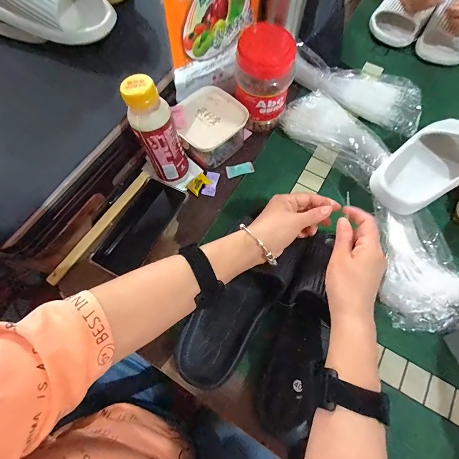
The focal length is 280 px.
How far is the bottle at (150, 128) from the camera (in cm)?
39.6
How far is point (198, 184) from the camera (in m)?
0.462
